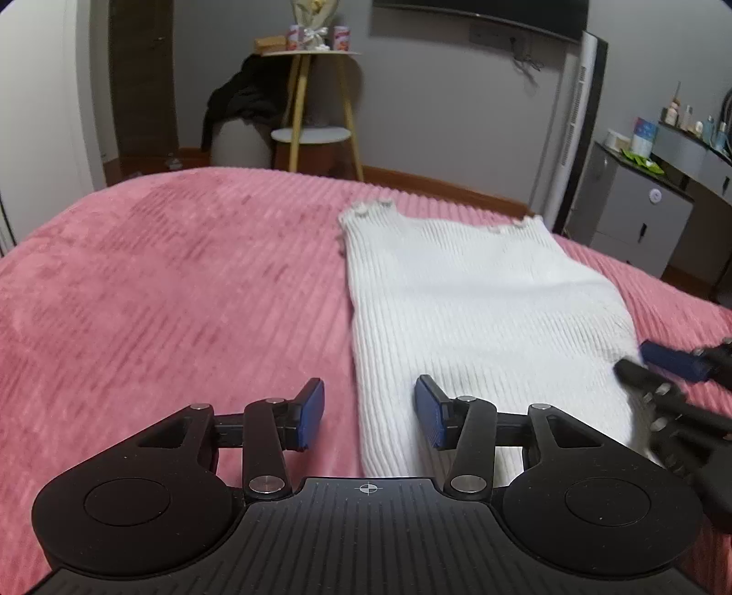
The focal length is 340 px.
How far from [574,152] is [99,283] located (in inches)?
59.59

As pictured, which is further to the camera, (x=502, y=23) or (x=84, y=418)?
(x=502, y=23)

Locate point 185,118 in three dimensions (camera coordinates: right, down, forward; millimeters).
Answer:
(-1325, -1315, 1969)

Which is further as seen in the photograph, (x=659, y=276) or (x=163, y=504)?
(x=659, y=276)

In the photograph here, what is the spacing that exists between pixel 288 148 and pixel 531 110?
1.191 m

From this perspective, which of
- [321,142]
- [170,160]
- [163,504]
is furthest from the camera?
[170,160]

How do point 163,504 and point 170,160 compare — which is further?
point 170,160

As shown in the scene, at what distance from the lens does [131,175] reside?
201.1 centimetres

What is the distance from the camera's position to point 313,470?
0.551 ft

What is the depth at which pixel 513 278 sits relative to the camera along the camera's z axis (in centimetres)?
25.7

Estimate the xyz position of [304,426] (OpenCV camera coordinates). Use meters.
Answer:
(-0.021, 0.040, 0.104)

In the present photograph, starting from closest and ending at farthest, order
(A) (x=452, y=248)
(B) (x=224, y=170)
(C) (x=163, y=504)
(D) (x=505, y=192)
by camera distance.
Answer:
(C) (x=163, y=504)
(A) (x=452, y=248)
(B) (x=224, y=170)
(D) (x=505, y=192)

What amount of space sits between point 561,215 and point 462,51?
35.26 inches

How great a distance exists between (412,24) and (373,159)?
78.4 cm

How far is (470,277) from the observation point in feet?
0.834

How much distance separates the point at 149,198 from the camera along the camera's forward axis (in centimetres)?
38.2

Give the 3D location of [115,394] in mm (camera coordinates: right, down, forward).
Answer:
(-178, 66, 186)

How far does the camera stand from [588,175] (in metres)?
1.235

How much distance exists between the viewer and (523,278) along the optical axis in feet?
0.843

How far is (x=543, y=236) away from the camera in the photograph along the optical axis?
0.983 feet

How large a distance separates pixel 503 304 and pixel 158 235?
1.138ft

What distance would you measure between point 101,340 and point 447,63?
1.712 metres

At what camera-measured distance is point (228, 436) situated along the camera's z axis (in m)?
0.091
